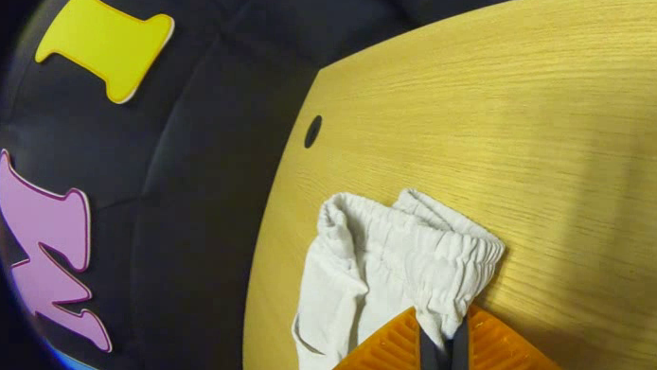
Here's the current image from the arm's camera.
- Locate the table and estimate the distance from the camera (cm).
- (631, 160), 6.9 cm
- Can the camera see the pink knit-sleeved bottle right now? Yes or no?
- no
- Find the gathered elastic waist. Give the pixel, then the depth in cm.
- (433, 240), 12.9 cm
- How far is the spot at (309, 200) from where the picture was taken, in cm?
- ~36.2 cm
